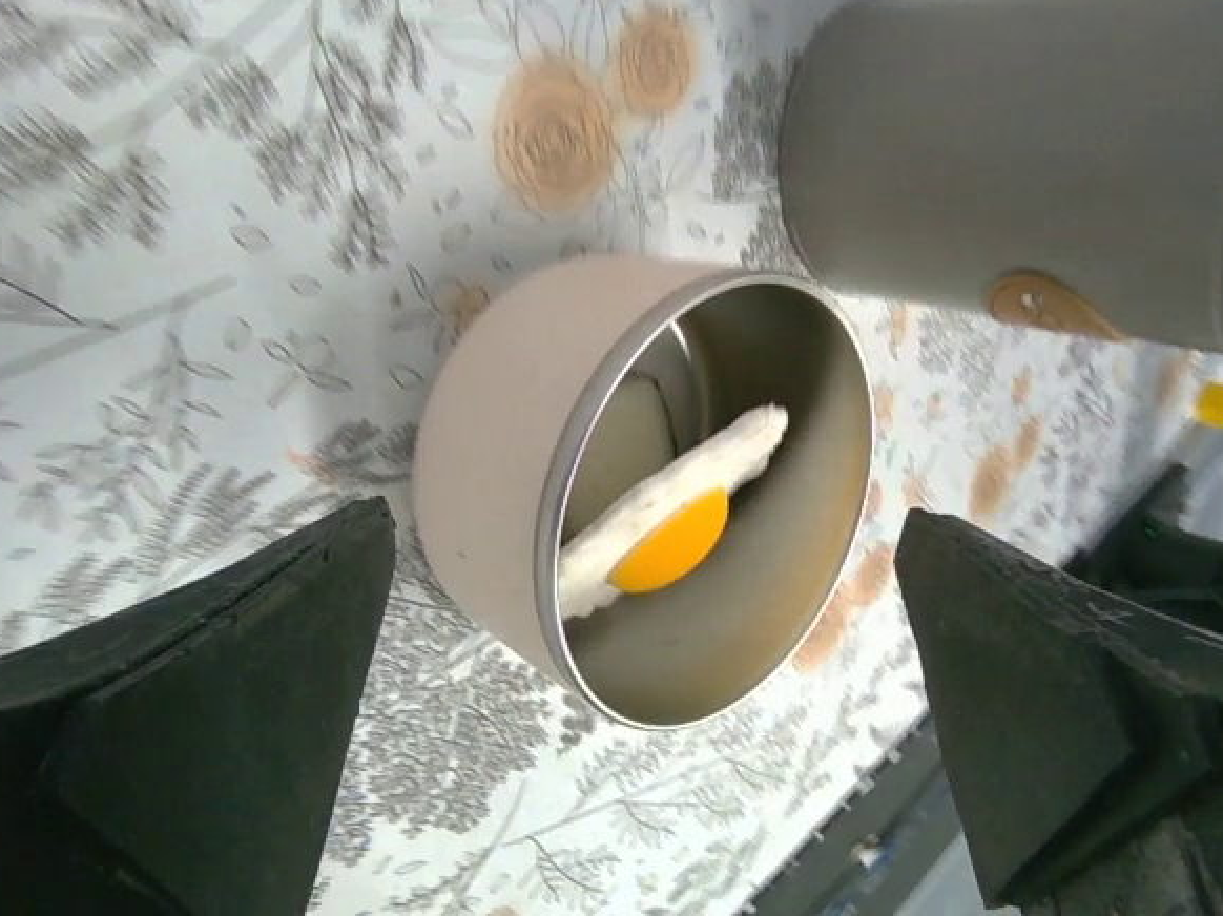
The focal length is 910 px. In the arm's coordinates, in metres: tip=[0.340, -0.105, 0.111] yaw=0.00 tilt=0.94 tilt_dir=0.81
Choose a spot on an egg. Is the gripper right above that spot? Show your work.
Egg: at (641, 547)
Going straight down, the gripper lands at: (370, 423)
Gap right in the picture ≈ 0.048 m
Gap up in the picture ≈ -0.031 m
Picture right, in the arm's axes = (cos(yaw), sin(yaw)) = (cos(0.00), sin(0.00)) = (1.000, 0.000)
Picture up, in the arm's axes = (-sin(yaw), cos(yaw)) = (0.000, 1.000)
Move = gap right × picture right + gap up × picture up = 0.048 × (1.000, 0.000) + (-0.031) × (0.000, 1.000) = (0.048, -0.031) m
Target = tip + move = (0.340, -0.105) + (0.048, -0.031) = (0.388, -0.136) m
Distance to move = √(0.048² + (-0.031)²) = 0.057 m
Lined up (within 0.02 m)? 0.057 ≥ 0.02, so no
